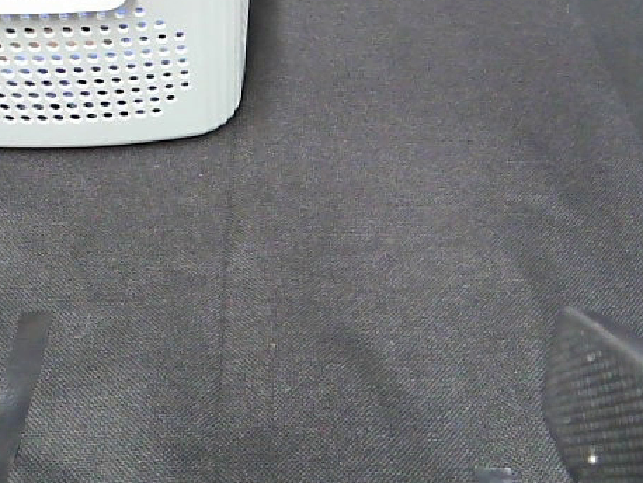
(1) what's the real distance the spot at pixel (x=577, y=201) to the spot at pixel (x=364, y=319)
Measure in millimeters. Reply in plain English.
Solution: From the spot at pixel (x=577, y=201) to the spot at pixel (x=364, y=319) it is 156 mm.
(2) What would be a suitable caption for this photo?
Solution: A pale perforated plastic container sits at the corner of a dark cloth, seen from a gripper's camera.
(3) Compute the depth of the spot at pixel (x=267, y=226) in camera coordinates. Measure in millimeters. Reply in plain English.
Solution: Seen from the camera, the spot at pixel (x=267, y=226) lies at a depth of 423 mm.
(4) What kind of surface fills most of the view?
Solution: Dark grey woven fabric
(5) For this image, determine the depth of the spot at pixel (x=16, y=229). Measure in millimeters. Reply in plain English.
Solution: Seen from the camera, the spot at pixel (x=16, y=229) lies at a depth of 421 mm.
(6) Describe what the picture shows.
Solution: A mostly bare stretch of dark grey fabric is seen from above, with part of a pale, hole-patterned plastic container at the top left and dark gripper parts at the lower edges.
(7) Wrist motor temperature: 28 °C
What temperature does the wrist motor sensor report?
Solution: The wrist motor temperature is 28 °C.
(8) Checking: how far is the pale grey perforated plastic basket at (x=82, y=77) from my camera right now? Measure in millimeters. Reply in plain English.
Solution: The estimated depth of the pale grey perforated plastic basket at (x=82, y=77) from the camera is 397 mm.
